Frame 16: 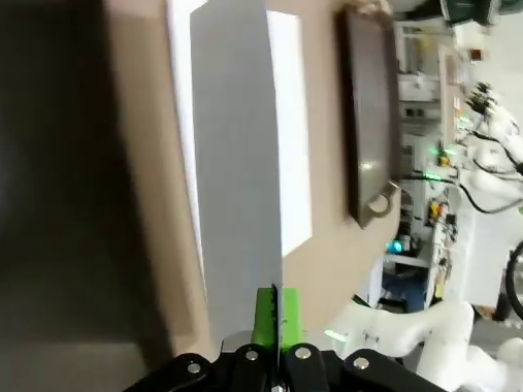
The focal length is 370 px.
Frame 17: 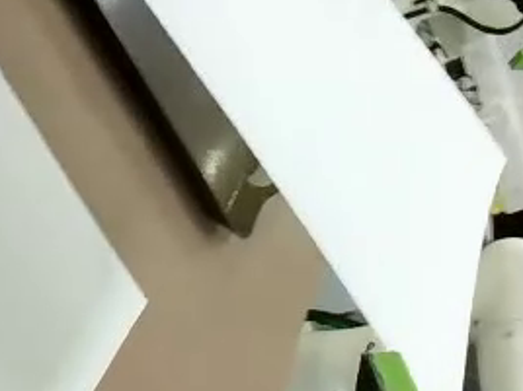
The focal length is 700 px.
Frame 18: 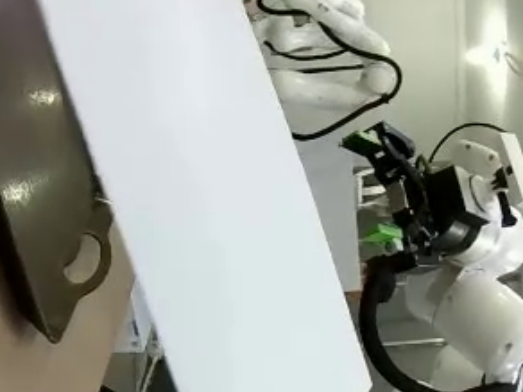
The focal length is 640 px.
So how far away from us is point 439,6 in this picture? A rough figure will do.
It's roughly 5.0 m from the lens.
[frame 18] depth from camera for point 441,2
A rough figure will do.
The camera is 5.0 m from point 441,2.
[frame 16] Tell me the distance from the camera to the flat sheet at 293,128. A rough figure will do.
Around 0.5 m.
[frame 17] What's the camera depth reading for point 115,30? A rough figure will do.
It's roughly 0.6 m from the lens.
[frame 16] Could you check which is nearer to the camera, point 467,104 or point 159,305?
The closer one is point 159,305.
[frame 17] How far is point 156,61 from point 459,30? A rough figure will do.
Somewhere around 2.0 m.
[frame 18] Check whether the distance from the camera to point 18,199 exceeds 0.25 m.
yes
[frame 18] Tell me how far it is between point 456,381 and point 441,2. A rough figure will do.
My estimate is 4.7 m.
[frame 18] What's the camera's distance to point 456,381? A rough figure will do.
The camera is 0.8 m from point 456,381.
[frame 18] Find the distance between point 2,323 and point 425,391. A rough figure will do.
My estimate is 0.5 m.
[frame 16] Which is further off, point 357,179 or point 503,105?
Point 503,105, I'd say.
